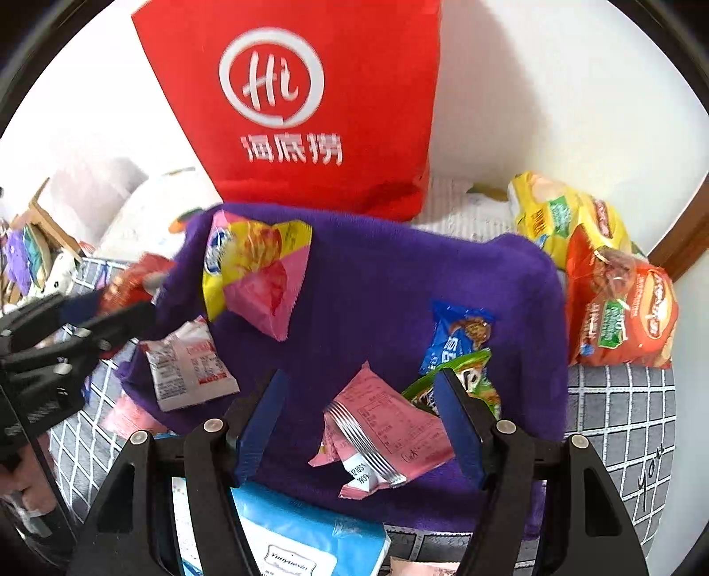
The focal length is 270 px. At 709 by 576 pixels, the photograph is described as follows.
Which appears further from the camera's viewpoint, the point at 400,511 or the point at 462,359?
the point at 462,359

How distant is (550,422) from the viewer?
13.4cm

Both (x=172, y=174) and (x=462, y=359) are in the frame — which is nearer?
(x=462, y=359)

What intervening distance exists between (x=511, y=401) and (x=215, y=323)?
0.248 m

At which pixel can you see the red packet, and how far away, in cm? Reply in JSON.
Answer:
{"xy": [128, 278], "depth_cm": 11.0}

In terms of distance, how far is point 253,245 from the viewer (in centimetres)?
18.7

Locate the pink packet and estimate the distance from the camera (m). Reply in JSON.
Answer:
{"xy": [385, 434], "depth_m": 0.123}

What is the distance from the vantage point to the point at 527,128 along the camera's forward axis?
217 millimetres

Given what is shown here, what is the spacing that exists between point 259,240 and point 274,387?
0.421 feet

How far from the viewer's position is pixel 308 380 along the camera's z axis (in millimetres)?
192

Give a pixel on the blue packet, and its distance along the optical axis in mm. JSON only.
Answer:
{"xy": [460, 336], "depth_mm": 187}

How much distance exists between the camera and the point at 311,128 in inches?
6.71

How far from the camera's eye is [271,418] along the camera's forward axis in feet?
0.291

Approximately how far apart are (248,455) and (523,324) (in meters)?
0.204

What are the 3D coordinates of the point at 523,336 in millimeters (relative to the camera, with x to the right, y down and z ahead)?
(127, 27, 183)

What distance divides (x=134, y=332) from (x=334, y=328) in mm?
144

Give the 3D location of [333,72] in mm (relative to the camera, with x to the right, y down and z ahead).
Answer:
(-17, -144, 126)

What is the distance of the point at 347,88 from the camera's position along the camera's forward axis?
5.36 inches

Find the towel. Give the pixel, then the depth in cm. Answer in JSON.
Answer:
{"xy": [363, 301], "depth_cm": 21.8}

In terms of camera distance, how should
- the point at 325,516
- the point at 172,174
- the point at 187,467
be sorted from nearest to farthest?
1. the point at 187,467
2. the point at 325,516
3. the point at 172,174

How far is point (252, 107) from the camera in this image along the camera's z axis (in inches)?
6.15
